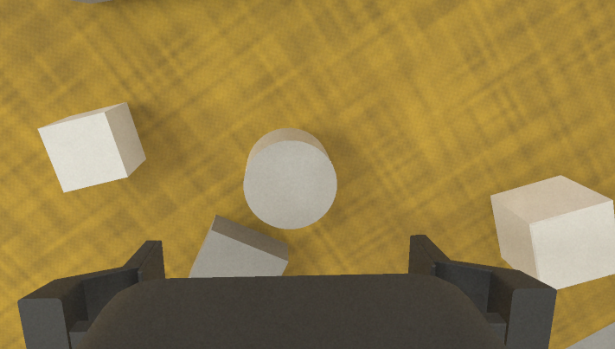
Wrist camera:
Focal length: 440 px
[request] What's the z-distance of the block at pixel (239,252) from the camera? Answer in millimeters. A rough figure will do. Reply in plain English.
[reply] Seen from the camera, the block at pixel (239,252) lies at a depth of 228 mm.
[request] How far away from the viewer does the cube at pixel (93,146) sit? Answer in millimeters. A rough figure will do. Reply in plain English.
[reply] In this image, the depth of the cube at pixel (93,146) is roughly 195 mm.
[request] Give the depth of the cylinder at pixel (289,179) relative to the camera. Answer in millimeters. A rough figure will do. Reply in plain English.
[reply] The camera sees the cylinder at pixel (289,179) at a depth of 209 mm.
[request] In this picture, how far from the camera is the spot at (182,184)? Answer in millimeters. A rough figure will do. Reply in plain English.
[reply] The camera depth at the spot at (182,184) is 236 mm.
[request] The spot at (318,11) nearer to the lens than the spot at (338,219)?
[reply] Yes.
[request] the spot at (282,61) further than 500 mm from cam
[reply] No.
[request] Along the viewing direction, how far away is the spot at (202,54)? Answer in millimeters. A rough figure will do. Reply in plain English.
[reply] The z-distance from the camera to the spot at (202,54) is 216 mm.
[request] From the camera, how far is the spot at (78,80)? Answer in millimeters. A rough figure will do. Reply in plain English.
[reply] From the look of it, the spot at (78,80) is 215 mm from the camera.
